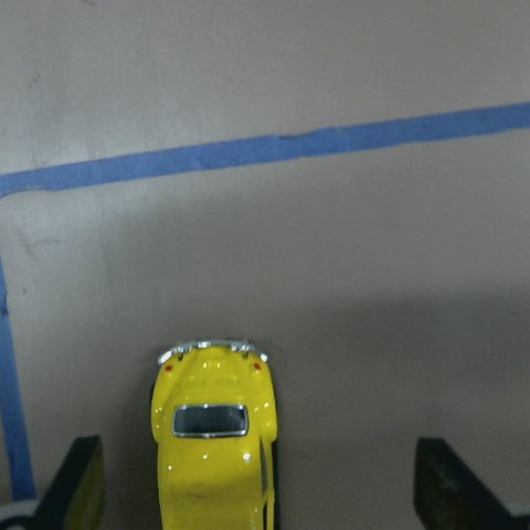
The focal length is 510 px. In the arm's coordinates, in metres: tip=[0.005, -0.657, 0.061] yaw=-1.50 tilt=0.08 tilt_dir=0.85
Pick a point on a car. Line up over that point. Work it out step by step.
Car: at (213, 402)
Spot straight below the gripper: (253, 426)
Error right in the picture: about -0.013 m
Error up in the picture: about 0.008 m
Picture right, in the arm's axes = (cos(yaw), sin(yaw)) = (cos(-1.50), sin(-1.50)) = (0.071, -0.997)
Picture up, in the arm's axes = (-sin(yaw), cos(yaw)) = (0.997, 0.071)
Move = error right * picture right + error up * picture up = -0.013 * (0.071, -0.997) + 0.008 * (0.997, 0.071) = (0.007, 0.014) m
New position = tip + move = (0.005, -0.657) + (0.007, 0.014) = (0.012, -0.643) m
Length of the move = sqrt(0.007^2 + 0.014^2) = 0.016 m
Already lined up (within 0.02 m)? 0.016 < 0.02, so yes
